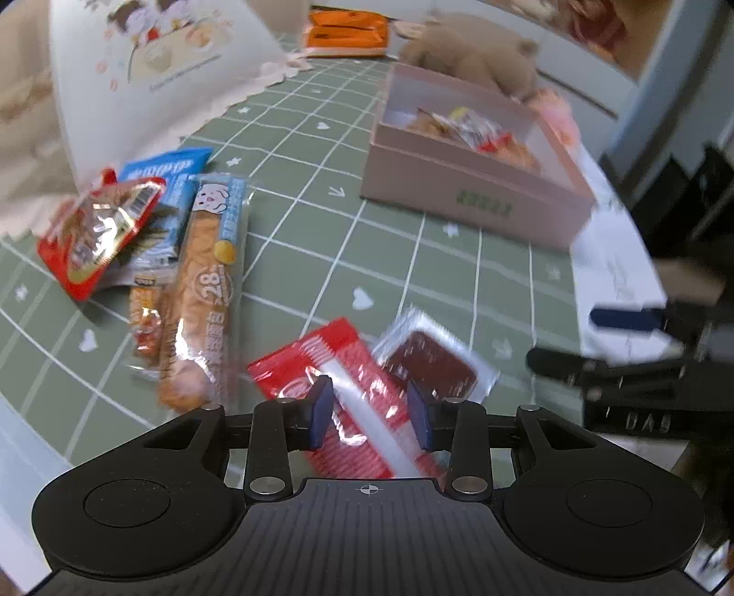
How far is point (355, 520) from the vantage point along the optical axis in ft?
0.174

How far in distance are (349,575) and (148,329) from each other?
0.533 ft

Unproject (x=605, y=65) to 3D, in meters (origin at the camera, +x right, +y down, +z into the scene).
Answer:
(0.892, -0.894, 0.812)

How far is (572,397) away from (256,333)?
214mm

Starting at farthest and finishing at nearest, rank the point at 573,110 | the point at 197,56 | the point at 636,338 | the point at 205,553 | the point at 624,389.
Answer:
the point at 573,110
the point at 197,56
the point at 636,338
the point at 624,389
the point at 205,553

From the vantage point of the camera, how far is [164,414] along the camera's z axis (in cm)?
15.3

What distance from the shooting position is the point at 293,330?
7.72 inches

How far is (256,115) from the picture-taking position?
0.326 metres

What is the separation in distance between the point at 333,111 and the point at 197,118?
0.514 feet

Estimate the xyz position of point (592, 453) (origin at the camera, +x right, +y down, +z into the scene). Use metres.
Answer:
(0.053, 0.036, 0.063)

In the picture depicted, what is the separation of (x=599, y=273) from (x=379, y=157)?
24.5 centimetres

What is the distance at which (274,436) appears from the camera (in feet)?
0.260

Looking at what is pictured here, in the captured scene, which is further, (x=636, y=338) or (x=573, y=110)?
(x=573, y=110)

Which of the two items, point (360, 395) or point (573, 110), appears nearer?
point (360, 395)

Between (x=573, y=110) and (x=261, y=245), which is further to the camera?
(x=573, y=110)

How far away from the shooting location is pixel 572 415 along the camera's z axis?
196mm

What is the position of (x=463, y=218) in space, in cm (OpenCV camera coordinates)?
(8.0, -7.1, 27.5)

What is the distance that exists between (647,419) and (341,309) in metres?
0.175

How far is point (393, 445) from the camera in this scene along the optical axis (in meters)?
0.159

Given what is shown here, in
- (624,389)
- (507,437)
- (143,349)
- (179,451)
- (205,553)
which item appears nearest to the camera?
(205,553)

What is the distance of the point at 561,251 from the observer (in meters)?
0.288

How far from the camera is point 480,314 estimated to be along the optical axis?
0.229 metres

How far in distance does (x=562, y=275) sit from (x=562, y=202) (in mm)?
66
